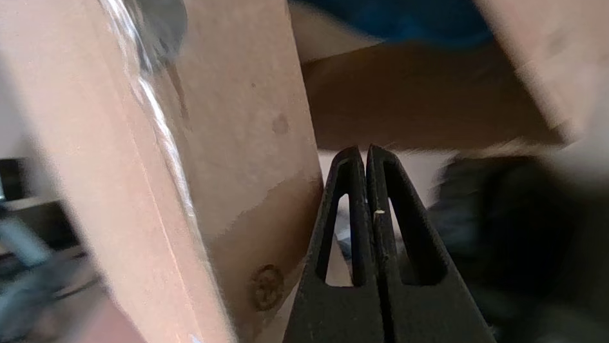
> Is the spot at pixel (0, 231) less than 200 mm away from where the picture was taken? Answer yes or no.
No.
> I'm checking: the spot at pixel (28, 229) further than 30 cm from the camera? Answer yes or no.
Yes.
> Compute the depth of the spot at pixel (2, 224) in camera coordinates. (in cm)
37.7
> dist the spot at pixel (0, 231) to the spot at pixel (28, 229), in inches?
0.9
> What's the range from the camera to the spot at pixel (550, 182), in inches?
16.1
